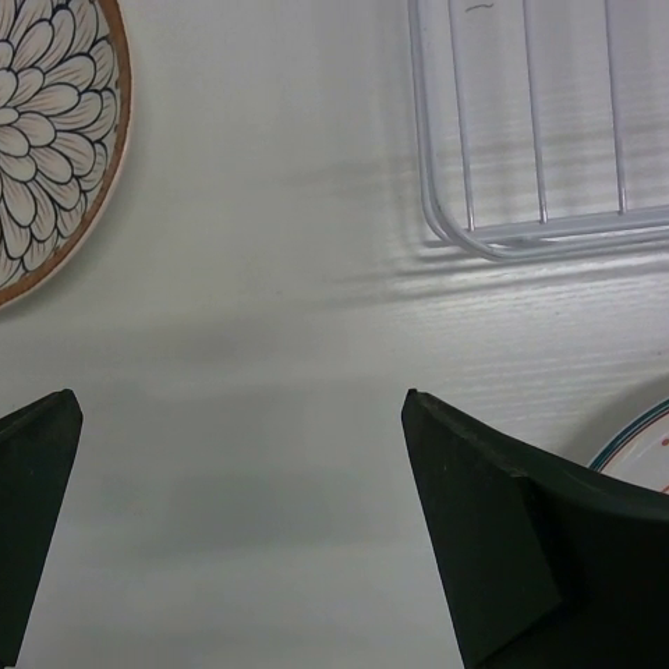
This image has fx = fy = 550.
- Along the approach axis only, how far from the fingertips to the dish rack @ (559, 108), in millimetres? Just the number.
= 150
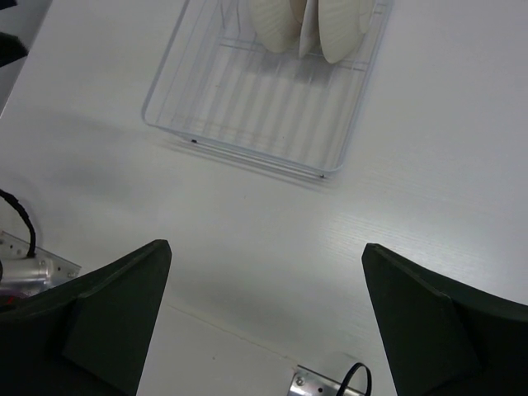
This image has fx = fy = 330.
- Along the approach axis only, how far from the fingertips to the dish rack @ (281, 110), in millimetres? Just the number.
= 395
